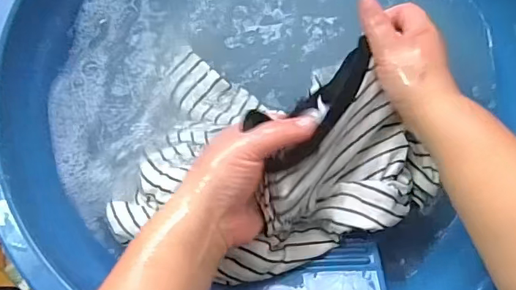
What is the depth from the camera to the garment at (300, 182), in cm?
39.9
